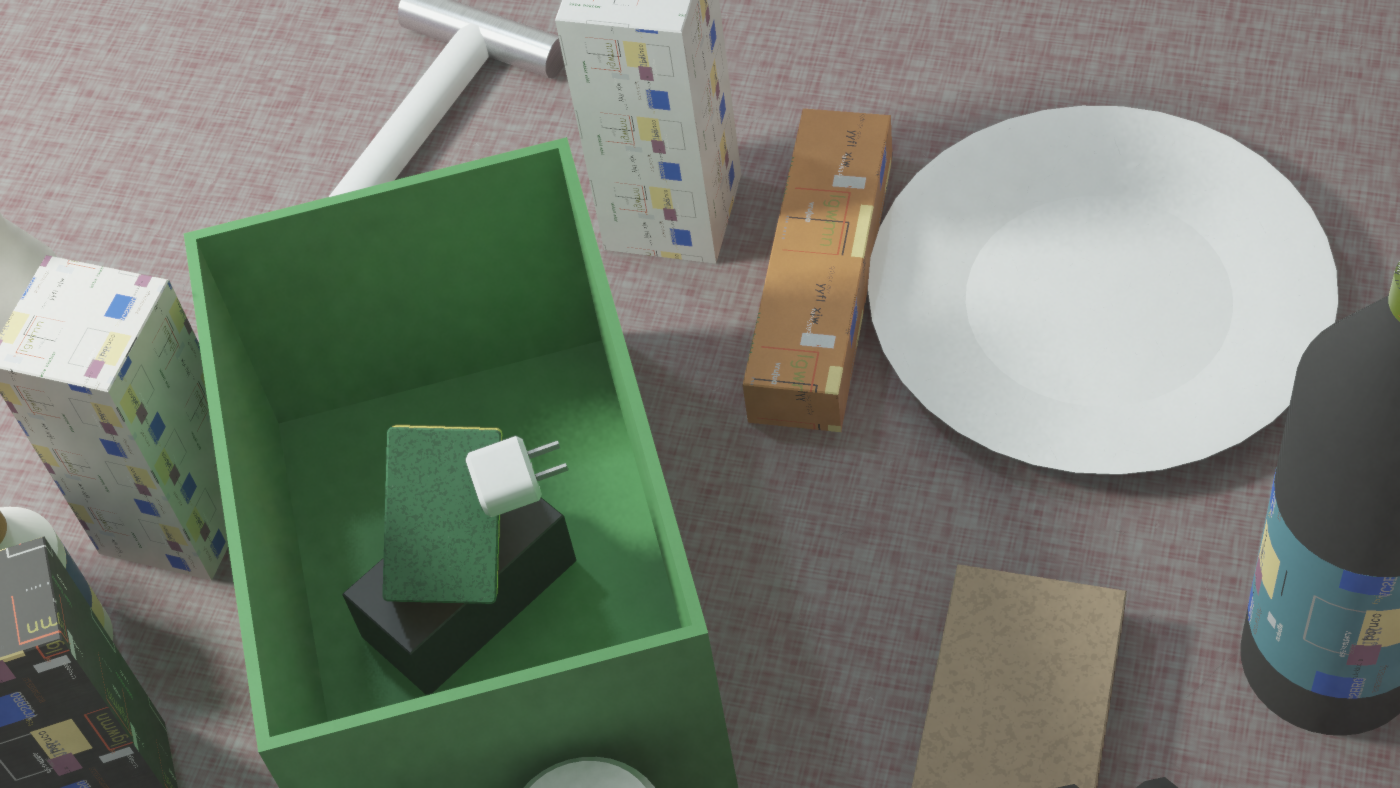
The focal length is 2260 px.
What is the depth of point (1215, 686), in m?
1.129
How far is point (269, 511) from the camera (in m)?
1.149
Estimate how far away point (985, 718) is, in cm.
110.3
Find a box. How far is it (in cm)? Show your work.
Location: (819, 271)
Endpoints: (770, 259), (868, 278)
Span in pixels = √((868 − 770)² + (278 − 259)²) = 100 px
True span ≈ 5.6 cm
Distance = focal length × true span ÷ span in pixels = 2260 × 5.6 ÷ 100 = 126.6 cm
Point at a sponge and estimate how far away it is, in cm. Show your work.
Location: (437, 518)
Endpoints: (439, 602), (444, 427)
Span in pixels = √((444 − 439)² + (602 − 427)²) = 175 px
True span ≈ 8.7 cm
Distance = focal length × true span ÷ span in pixels = 2260 × 8.7 ÷ 175 = 112.4 cm
